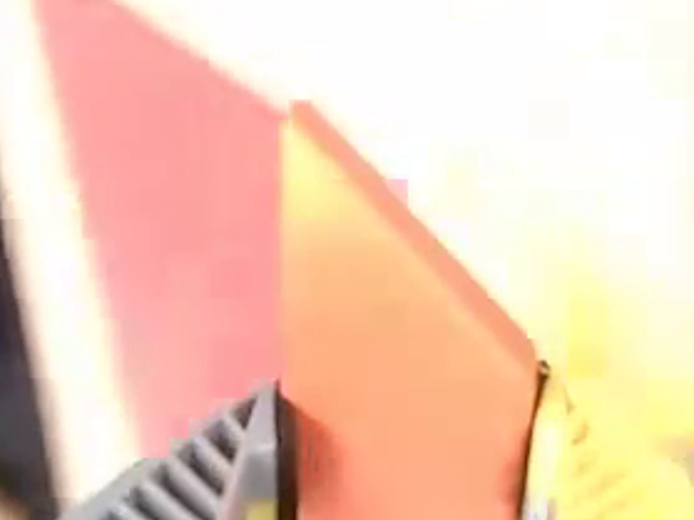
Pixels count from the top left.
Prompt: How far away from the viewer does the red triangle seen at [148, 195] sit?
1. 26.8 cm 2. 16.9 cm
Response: 2.

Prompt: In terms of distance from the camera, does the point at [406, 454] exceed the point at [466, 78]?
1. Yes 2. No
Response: 2.

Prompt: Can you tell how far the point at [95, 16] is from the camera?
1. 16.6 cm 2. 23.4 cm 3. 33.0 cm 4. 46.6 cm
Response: 1.

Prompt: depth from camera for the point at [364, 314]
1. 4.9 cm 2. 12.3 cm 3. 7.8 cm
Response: 2.

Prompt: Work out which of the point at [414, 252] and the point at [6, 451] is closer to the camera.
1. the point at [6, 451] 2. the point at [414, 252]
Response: 2.

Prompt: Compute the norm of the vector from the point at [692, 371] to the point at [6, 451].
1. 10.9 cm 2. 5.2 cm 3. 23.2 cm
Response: 1.

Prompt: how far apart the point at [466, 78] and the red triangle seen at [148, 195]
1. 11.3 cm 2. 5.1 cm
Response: 2.

